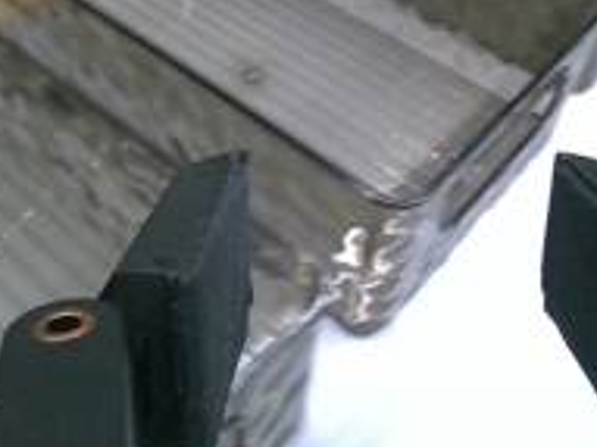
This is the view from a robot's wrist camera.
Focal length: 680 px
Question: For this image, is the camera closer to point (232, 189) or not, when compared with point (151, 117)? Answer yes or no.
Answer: yes

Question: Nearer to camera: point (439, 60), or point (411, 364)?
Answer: point (411, 364)

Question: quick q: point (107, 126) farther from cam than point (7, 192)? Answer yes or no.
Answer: no

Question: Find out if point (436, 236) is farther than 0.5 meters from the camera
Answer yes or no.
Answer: no

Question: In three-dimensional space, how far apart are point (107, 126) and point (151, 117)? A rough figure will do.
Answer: about 0.04 meters

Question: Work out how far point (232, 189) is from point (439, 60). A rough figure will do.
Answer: about 0.27 meters

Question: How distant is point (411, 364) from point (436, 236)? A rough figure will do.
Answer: about 0.05 meters

